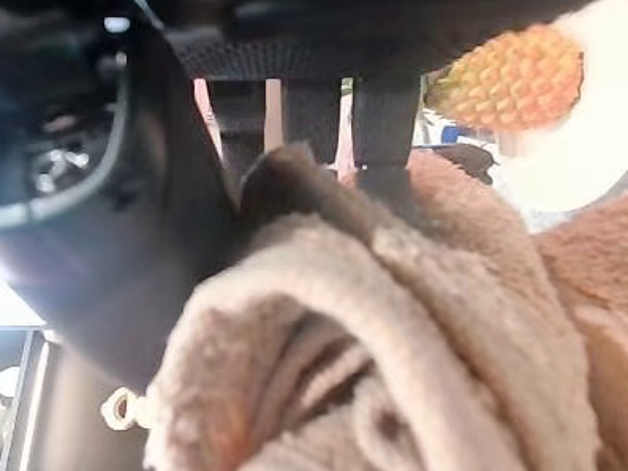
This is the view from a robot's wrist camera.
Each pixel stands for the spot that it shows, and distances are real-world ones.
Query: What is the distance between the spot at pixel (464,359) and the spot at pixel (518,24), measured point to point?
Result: It comes to 4.5 centimeters.
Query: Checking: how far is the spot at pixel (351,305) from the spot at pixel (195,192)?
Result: The distance is about 2.7 centimeters.
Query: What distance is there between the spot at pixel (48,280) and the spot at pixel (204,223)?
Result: About 2.2 centimeters apart.
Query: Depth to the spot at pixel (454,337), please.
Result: That's 7.1 centimeters.
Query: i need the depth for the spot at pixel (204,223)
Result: 6.8 centimeters or so.
